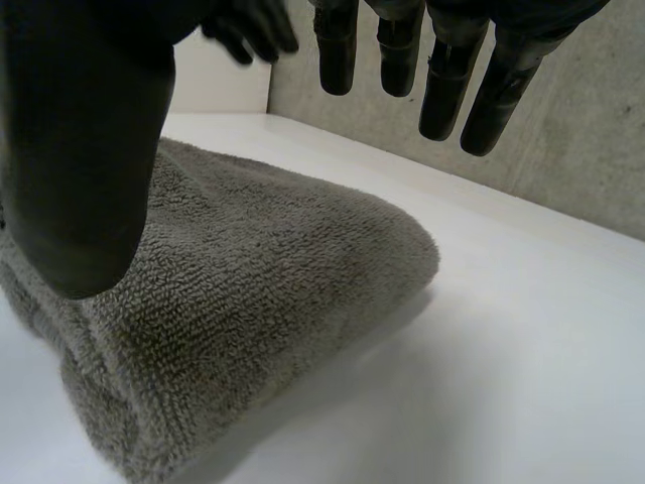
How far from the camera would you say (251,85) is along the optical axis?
2.873 feet

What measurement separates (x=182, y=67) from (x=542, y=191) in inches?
26.24

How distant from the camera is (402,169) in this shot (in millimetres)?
662

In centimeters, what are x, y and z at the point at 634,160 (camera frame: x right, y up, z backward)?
(40.8, 10.1, -50.8)

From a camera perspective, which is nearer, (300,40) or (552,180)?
(552,180)

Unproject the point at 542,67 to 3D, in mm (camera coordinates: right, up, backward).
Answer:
(315, 241, -553)

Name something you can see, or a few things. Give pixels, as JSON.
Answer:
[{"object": "towel", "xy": [262, 293]}]

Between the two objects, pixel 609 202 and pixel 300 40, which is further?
pixel 300 40

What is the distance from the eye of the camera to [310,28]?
0.809 m

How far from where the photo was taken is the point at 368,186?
1.885 feet

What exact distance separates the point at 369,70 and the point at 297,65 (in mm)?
190

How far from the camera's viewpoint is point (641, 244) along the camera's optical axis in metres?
0.501

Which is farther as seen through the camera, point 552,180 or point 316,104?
point 316,104

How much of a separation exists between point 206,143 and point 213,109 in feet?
0.694

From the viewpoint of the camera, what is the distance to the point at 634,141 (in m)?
0.504

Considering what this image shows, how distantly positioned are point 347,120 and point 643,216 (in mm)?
507

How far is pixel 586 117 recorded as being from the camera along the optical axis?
53.3cm

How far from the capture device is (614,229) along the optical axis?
1.763 feet
